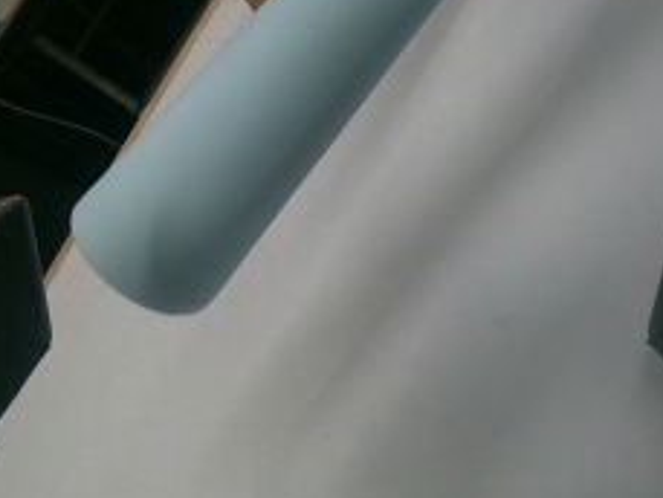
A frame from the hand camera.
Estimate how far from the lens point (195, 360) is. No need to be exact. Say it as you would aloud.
Eight inches.
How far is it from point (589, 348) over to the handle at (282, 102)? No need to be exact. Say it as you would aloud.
Three inches.
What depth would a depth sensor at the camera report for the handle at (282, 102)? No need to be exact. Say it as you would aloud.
Four inches.
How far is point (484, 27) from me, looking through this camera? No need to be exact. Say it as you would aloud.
Seven inches.
